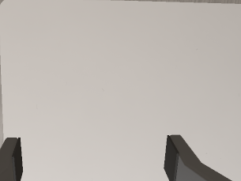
Between pixel [39, 57] and pixel [128, 147], the one closer to the camera is pixel [39, 57].
In camera coordinates, pixel [182, 47] has a depth of 0.281 m.
Seen from the camera, pixel [31, 145] lies at a depth of 0.246 m.
The z-distance from the camera to pixel [163, 32] is 0.272 m.
Along the camera's viewing axis, pixel [160, 158] is 0.288 m out.
